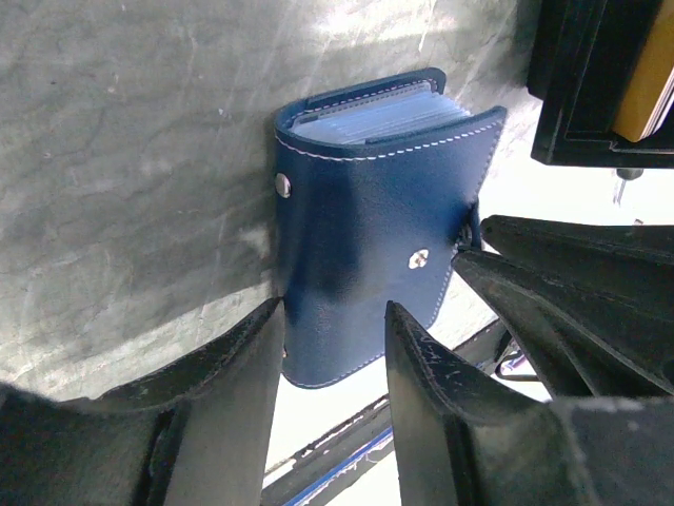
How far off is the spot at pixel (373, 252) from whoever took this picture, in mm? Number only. 141
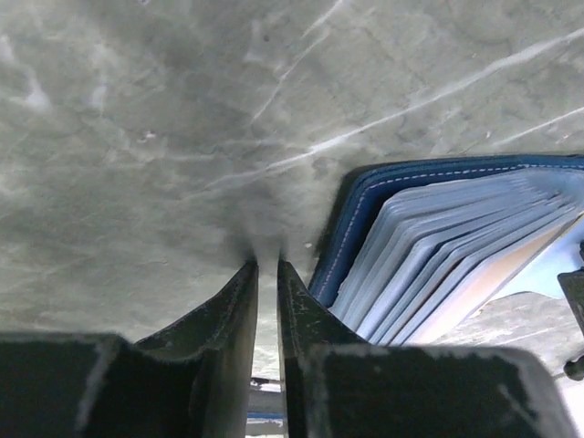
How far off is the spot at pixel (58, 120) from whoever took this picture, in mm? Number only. 84
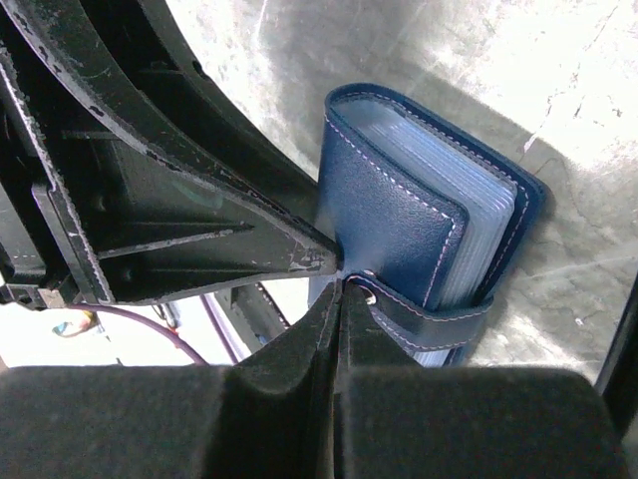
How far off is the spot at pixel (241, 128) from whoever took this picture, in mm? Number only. 167
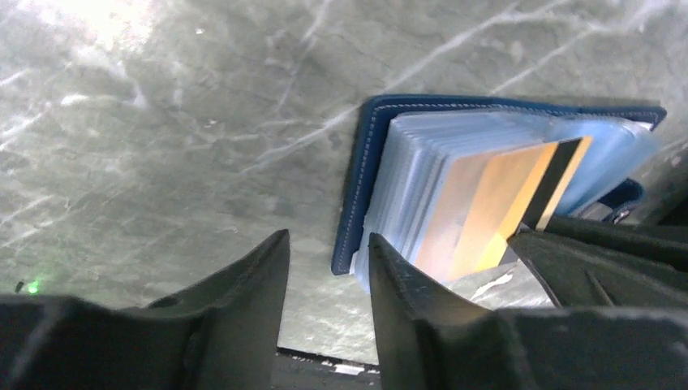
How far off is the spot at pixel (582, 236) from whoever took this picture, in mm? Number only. 175
